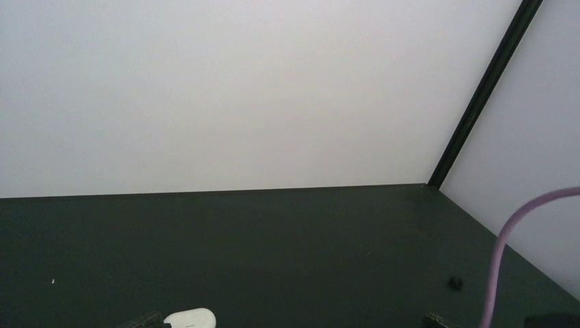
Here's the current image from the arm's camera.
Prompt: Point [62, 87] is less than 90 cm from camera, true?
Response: yep

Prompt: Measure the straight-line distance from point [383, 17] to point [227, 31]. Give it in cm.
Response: 31.9 cm

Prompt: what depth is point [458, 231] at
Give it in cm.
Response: 72.4 cm

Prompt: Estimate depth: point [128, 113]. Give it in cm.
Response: 53.2 cm

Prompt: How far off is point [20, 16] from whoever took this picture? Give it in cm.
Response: 41.5 cm

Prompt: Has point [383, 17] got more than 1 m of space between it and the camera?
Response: nope

